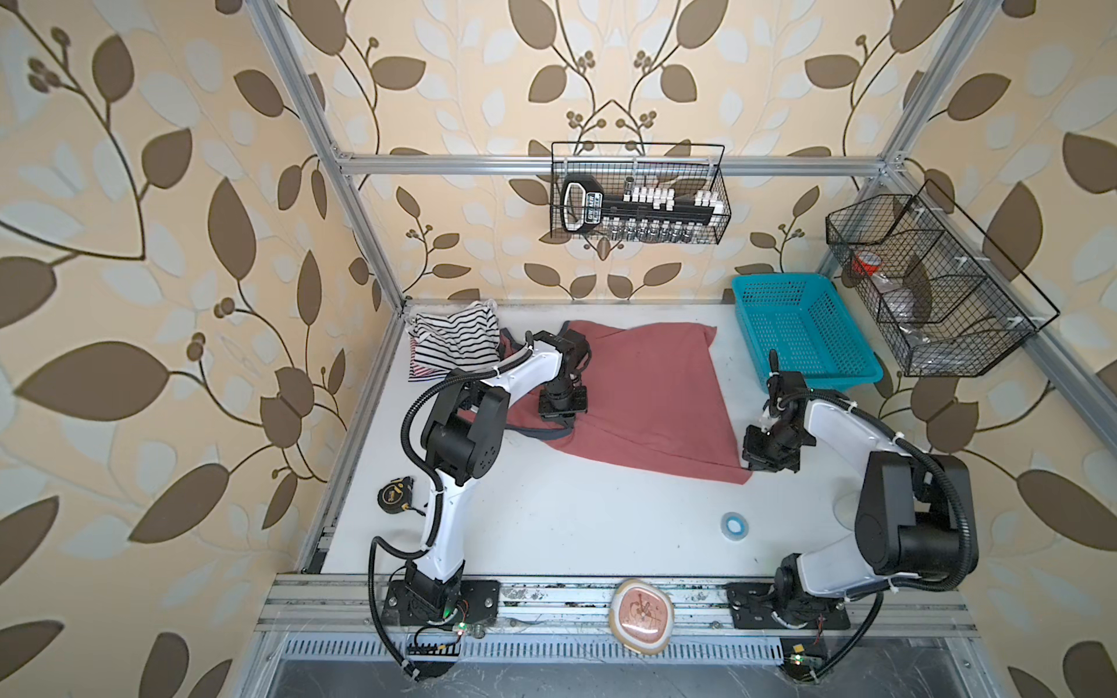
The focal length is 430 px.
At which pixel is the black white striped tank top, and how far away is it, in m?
(448, 343), 1.050 m
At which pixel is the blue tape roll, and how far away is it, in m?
(735, 527), 0.842 m
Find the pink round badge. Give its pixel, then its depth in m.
(641, 612), 0.721 m
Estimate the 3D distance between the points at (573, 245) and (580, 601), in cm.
80.2
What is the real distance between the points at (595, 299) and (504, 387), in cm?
72.2
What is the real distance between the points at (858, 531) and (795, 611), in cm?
28.3
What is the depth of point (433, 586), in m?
0.639
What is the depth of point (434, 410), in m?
0.578
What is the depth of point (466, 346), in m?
1.064
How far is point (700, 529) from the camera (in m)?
0.845
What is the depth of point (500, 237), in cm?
110.2
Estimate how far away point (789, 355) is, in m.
1.114
